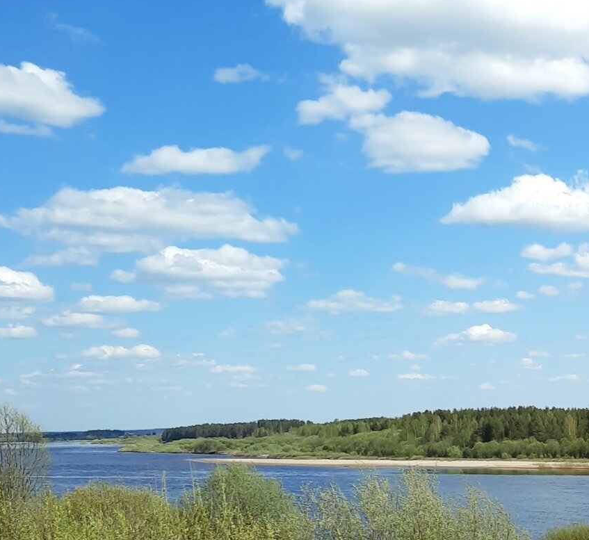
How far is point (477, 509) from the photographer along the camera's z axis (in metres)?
18.6

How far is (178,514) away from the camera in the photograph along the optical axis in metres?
18.4

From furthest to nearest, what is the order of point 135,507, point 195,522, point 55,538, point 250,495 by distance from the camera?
point 250,495
point 135,507
point 195,522
point 55,538

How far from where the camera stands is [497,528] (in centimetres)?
1862

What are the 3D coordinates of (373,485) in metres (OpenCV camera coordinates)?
(1.70, 4.62, 20.43)

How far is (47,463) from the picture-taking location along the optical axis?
57.0 metres

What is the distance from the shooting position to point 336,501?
69.3ft

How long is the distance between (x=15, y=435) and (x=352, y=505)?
3593cm

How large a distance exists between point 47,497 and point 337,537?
6088mm

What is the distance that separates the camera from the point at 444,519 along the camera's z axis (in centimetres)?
1882

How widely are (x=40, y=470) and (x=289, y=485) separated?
2546cm

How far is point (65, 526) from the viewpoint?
14259mm

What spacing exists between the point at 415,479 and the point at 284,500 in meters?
12.6

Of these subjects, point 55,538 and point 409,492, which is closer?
point 55,538

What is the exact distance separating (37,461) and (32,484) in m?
3.56

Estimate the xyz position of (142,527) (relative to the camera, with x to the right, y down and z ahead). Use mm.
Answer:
(-2361, 4024, 15112)

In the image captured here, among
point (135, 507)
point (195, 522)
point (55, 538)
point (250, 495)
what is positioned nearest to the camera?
point (55, 538)

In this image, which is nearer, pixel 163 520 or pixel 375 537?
pixel 163 520

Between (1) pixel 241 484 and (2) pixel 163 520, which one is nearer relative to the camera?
(2) pixel 163 520

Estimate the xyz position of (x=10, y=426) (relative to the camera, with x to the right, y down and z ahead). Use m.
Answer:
(-15.32, 8.47, 52.59)

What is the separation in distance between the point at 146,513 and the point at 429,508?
5.61 metres

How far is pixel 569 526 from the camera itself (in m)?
29.0

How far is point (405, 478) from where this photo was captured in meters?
19.6
